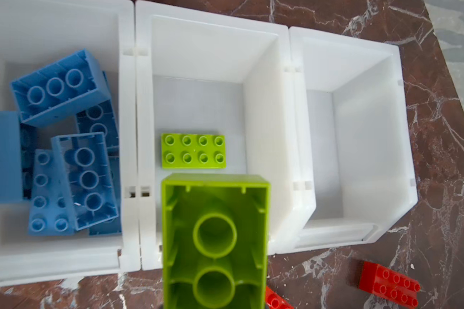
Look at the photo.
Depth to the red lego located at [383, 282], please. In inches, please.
10.8 inches.
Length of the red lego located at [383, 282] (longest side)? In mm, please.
68 millimeters.
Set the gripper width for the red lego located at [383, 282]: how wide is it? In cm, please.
3.0 centimeters.
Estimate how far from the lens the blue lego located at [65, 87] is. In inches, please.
7.1 inches.
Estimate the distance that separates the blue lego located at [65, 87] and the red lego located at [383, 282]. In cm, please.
36.2 centimeters.
